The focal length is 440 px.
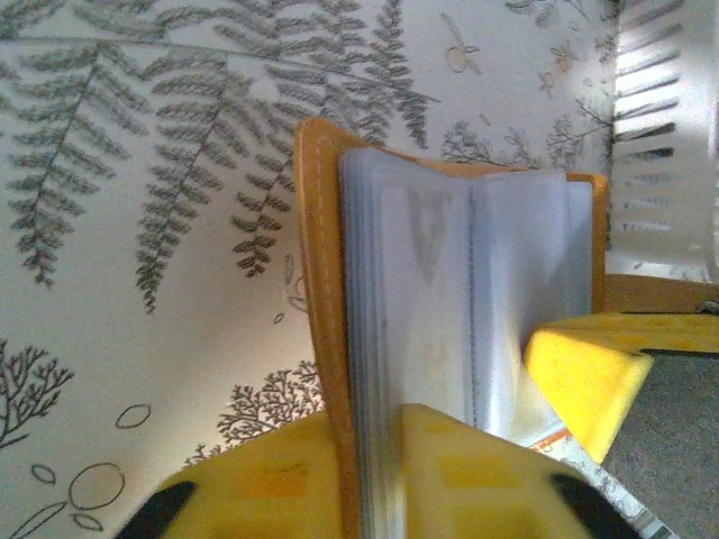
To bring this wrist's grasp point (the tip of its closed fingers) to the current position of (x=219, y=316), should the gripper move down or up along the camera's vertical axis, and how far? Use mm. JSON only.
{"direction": "up", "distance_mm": 24}

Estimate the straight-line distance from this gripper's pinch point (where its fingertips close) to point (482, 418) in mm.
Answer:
51

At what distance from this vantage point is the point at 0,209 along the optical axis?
73 millimetres

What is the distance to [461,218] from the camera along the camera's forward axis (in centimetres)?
12.0

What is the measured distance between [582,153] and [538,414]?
109mm

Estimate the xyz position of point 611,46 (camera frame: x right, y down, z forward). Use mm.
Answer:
(111, -100, 194)

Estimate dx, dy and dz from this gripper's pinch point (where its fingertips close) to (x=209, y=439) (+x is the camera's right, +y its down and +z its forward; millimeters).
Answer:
(-35, 3, 1)

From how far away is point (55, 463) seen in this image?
0.079 meters

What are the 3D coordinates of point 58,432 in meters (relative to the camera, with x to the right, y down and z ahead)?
(-0.056, 0.030, 0.079)

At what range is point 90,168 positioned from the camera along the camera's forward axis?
3.17 inches

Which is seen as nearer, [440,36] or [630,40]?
[440,36]

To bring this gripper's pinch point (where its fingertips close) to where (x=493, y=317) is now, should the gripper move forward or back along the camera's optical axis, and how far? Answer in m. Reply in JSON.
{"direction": "forward", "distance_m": 0.036}

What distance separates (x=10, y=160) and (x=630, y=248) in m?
0.210

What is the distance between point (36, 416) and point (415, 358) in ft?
0.244

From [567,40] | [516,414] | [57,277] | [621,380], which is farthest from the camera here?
[567,40]

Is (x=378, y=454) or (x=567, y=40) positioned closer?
(x=378, y=454)

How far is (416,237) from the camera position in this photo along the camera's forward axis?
0.333 feet

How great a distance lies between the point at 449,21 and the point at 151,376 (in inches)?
5.08

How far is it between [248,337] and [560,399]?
0.312 feet

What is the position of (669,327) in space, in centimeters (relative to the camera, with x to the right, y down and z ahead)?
(9.5, 1.8, 13.5)

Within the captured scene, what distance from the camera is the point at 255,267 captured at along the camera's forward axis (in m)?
0.100

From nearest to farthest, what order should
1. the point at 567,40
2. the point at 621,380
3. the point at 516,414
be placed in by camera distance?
1. the point at 621,380
2. the point at 516,414
3. the point at 567,40

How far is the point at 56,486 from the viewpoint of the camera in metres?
0.079

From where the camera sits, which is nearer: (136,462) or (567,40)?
(136,462)

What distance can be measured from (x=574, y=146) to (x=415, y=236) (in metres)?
0.116

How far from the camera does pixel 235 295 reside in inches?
3.84

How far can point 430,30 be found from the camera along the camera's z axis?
0.129 m
